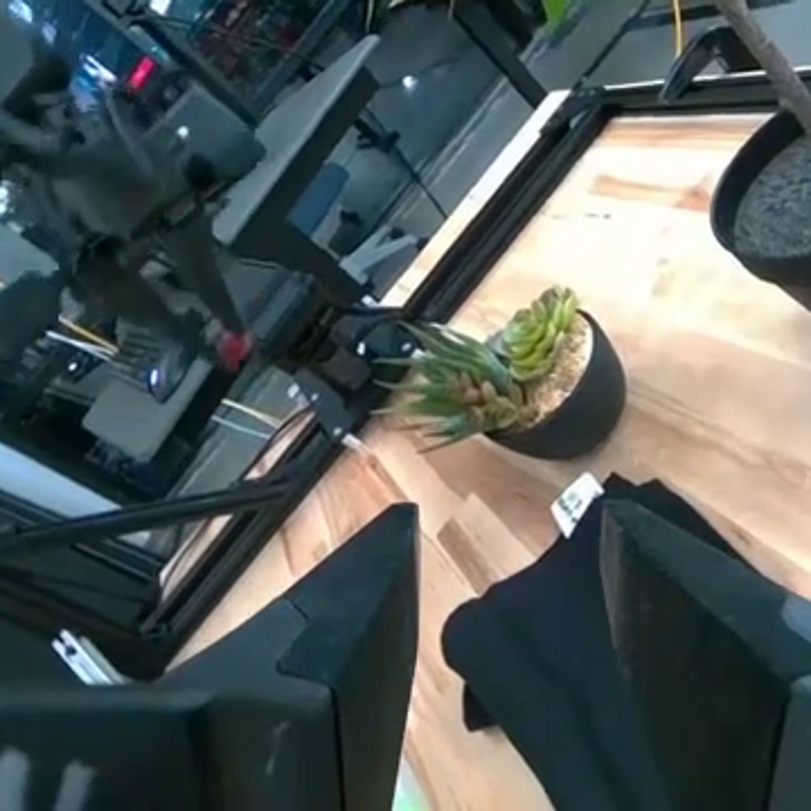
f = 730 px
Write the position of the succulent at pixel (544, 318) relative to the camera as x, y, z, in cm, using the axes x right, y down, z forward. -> (5.8, -5.5, 45.8)
